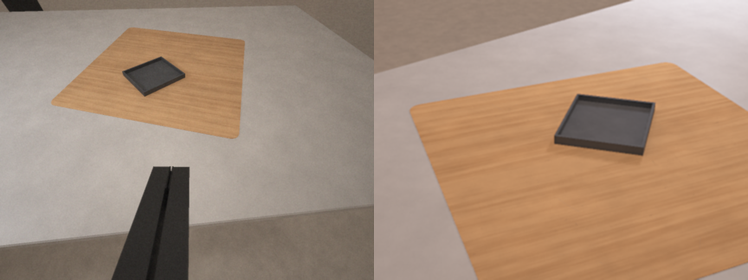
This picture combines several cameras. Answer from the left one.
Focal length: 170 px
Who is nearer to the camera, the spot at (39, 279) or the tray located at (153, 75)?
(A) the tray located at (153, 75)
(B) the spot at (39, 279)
A
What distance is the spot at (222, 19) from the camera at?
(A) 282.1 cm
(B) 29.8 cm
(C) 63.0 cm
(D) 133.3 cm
C
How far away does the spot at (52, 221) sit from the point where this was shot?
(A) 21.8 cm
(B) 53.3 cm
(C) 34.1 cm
A
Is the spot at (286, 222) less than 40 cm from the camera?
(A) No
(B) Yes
A
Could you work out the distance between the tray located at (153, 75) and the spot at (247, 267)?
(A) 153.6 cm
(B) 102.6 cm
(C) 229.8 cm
B
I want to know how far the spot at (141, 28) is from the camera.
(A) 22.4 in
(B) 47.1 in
A
